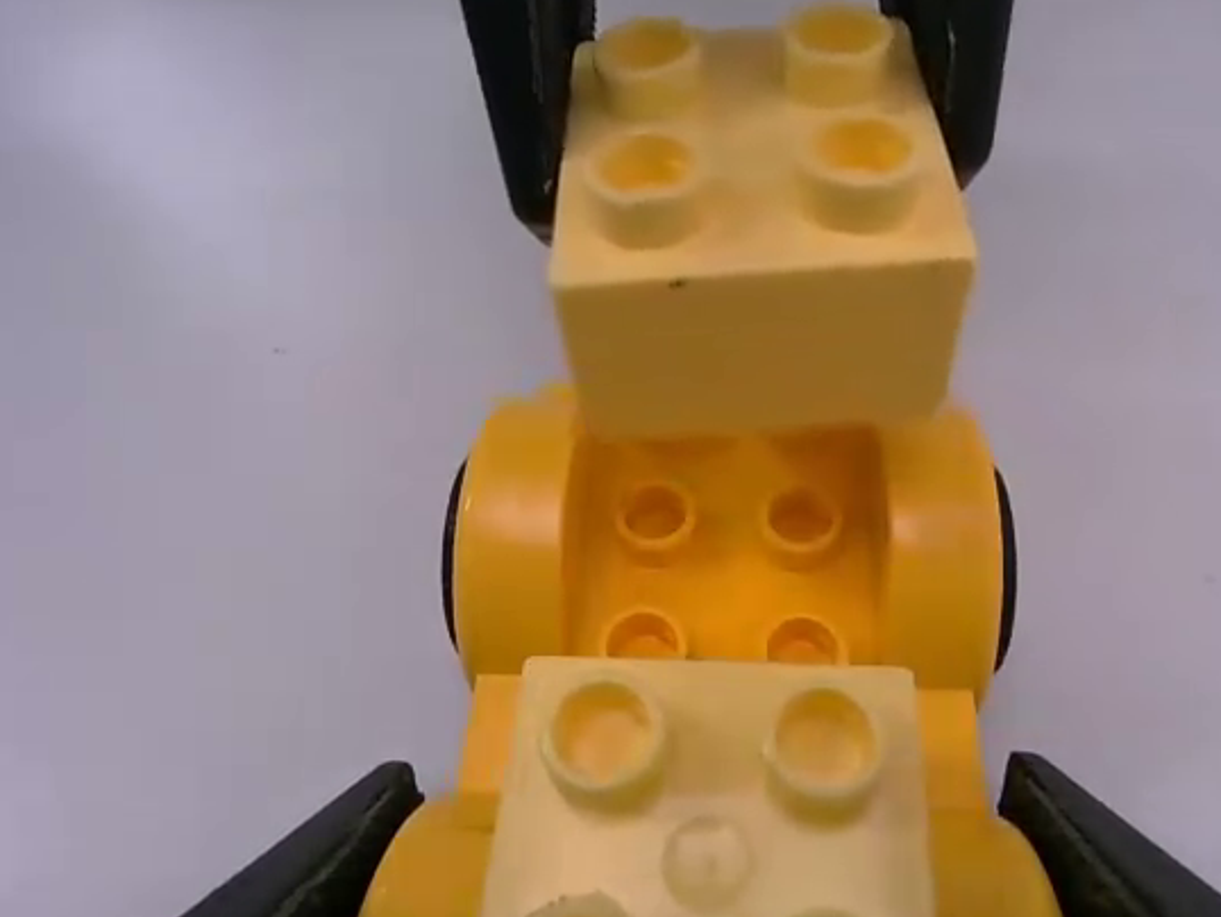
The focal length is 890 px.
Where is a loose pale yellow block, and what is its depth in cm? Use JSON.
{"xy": [761, 337], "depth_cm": 7.1}
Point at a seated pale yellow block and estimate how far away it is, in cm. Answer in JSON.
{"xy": [704, 818], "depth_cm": 6.5}
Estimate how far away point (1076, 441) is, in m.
0.135
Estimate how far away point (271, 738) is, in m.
0.111
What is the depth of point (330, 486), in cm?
13.3
